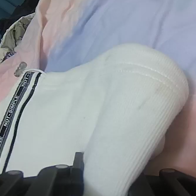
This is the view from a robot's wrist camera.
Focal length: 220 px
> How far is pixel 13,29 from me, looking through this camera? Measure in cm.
104.2 cm
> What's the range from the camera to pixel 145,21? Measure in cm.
21.7 cm
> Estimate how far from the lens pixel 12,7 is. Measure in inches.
57.2 in
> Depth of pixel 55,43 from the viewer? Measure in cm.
36.7 cm
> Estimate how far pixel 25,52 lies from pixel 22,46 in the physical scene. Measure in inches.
1.7 in
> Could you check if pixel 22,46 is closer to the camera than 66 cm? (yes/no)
Yes
